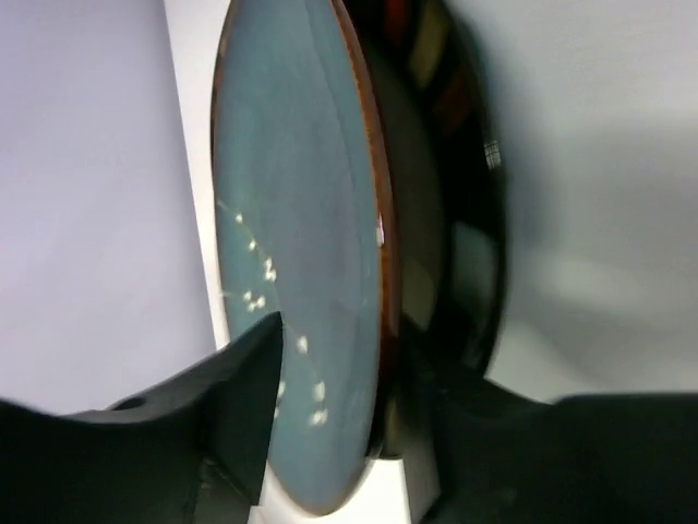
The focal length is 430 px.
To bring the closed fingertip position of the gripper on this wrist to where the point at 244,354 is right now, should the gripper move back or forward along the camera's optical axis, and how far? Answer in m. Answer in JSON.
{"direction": "back", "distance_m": 0.046}

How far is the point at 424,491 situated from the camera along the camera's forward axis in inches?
3.39

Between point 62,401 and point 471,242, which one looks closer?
point 471,242

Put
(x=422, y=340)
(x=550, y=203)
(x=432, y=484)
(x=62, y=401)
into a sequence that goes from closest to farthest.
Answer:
(x=432, y=484) → (x=422, y=340) → (x=550, y=203) → (x=62, y=401)

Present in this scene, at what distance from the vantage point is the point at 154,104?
1.406 feet

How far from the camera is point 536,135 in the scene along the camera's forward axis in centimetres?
13.4

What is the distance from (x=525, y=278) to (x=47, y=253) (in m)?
0.439

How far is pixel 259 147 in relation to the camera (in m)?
0.238

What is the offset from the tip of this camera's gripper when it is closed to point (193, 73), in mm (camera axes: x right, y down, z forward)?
(-140, -196, 246)

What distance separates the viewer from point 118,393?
481 mm

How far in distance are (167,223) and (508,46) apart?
0.412 metres

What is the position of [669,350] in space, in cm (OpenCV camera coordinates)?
(8.5, 2.3, 11.3)

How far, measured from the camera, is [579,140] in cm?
12.3

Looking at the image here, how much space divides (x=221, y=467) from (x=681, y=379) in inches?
4.56

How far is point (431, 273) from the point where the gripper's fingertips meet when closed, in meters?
0.037

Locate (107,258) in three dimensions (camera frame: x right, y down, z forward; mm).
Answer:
(-251, -7, 440)

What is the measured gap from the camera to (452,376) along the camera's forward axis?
0.088 meters

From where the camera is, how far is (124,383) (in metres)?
0.482

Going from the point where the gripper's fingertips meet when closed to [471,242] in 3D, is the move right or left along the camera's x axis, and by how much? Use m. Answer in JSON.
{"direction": "right", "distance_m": 0.047}

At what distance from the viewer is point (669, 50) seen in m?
0.102

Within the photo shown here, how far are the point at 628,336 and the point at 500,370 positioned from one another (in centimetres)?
5.1

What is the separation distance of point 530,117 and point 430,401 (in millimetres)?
99

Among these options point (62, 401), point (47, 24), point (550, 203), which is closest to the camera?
point (550, 203)

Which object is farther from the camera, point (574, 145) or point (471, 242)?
point (471, 242)

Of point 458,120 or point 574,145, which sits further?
point 458,120

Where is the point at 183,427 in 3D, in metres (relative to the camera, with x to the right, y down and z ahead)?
(-0.025, 0.024, 0.064)

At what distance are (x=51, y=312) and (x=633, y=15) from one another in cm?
49.9
